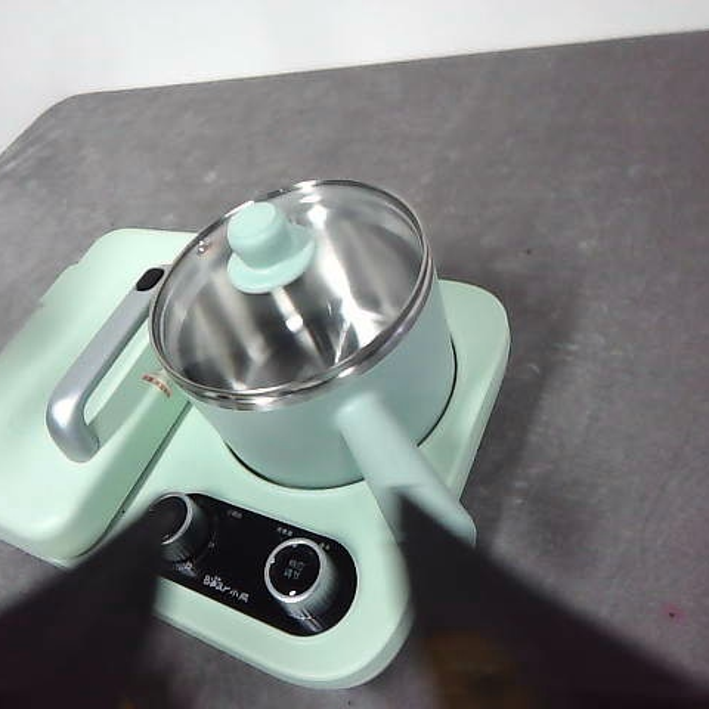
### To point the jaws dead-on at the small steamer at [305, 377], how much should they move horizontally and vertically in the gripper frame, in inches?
0.5 in to the right, then 2.0 in down

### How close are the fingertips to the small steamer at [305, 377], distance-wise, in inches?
7.4 in

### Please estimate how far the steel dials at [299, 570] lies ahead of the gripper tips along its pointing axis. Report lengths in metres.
0.160 m

